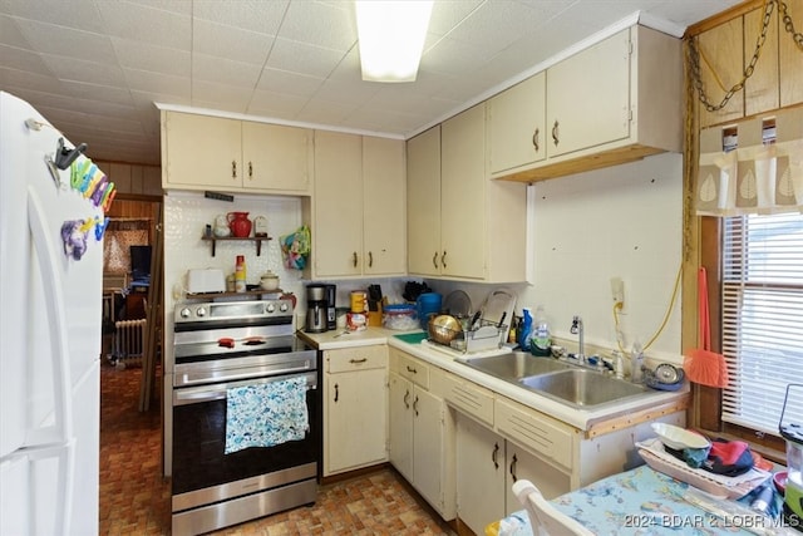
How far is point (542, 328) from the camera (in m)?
2.264
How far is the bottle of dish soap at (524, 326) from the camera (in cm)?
238.1
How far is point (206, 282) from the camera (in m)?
2.748
